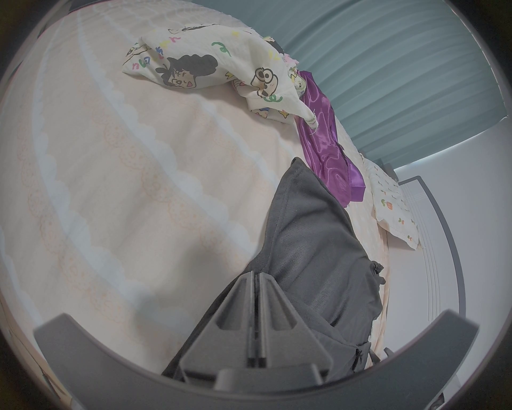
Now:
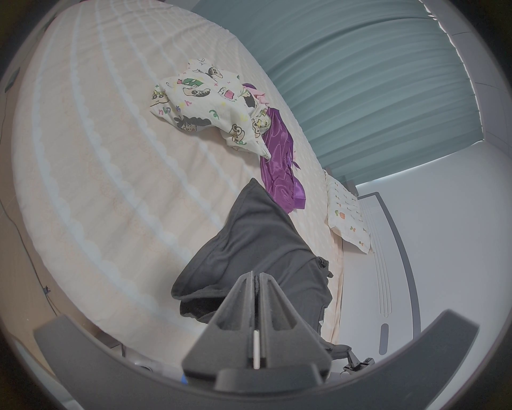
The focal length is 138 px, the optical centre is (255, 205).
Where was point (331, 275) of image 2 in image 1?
[384, 282]
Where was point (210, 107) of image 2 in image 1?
[213, 38]
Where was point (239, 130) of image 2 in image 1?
[269, 74]
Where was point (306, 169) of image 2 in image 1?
[346, 151]
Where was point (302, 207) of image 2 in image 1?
[360, 198]
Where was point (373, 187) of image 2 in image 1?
[413, 171]
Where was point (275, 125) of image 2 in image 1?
[311, 90]
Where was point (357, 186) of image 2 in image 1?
[395, 171]
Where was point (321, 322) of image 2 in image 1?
[369, 336]
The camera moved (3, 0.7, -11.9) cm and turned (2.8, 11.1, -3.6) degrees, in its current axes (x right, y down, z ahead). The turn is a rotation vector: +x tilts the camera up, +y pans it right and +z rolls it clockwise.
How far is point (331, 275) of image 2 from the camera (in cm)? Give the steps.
Match in image 1: (384, 282)
Lens distortion: too large to triangulate
Depth ≈ 52.1 cm
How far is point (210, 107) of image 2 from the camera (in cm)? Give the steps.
Match in image 1: (213, 38)
Lens distortion: too large to triangulate
Depth ≈ 19.3 cm
